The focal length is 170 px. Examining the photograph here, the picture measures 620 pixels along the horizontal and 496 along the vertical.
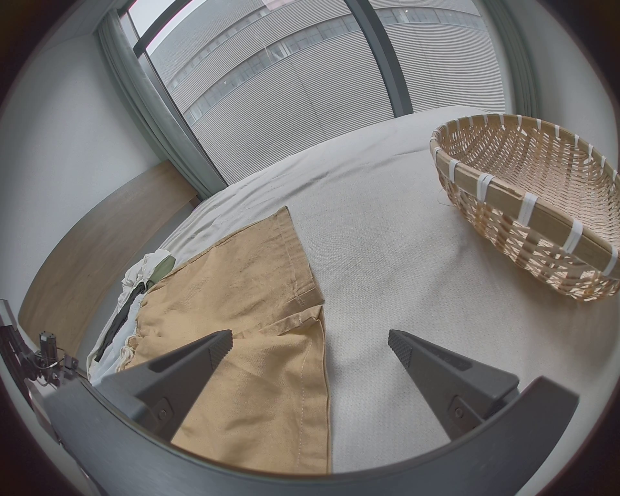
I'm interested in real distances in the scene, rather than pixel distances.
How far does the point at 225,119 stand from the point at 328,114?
71.6 cm

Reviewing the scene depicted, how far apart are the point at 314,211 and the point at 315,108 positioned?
993 millimetres

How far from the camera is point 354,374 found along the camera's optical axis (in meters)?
0.096

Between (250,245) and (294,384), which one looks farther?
(250,245)

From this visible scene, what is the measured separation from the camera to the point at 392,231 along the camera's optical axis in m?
0.175

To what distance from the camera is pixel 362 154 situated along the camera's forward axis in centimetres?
40.2

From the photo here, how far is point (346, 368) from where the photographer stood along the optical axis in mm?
102

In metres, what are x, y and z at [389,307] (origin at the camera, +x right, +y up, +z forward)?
(0.064, -0.046, 0.120)

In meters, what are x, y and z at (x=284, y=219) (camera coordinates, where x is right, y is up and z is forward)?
(-0.044, 0.054, 0.305)

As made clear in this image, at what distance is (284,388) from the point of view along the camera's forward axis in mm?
103

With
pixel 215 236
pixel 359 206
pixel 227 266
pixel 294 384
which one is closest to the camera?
pixel 294 384

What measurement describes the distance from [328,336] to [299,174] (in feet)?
1.563

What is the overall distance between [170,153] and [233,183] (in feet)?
1.878

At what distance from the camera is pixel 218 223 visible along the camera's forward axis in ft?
1.663

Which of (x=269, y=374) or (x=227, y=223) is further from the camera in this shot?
(x=227, y=223)

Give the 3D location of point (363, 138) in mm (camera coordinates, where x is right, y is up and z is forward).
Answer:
(211, 432, 565)

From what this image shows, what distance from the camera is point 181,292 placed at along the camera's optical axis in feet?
0.947

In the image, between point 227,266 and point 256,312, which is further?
point 227,266

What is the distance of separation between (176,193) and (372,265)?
4.743ft

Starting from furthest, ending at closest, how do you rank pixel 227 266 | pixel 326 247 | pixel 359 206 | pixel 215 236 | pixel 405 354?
pixel 215 236, pixel 227 266, pixel 359 206, pixel 326 247, pixel 405 354

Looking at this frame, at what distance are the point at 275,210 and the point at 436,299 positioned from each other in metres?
0.329

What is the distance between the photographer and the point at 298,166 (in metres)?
0.608

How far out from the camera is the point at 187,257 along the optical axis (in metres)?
0.434
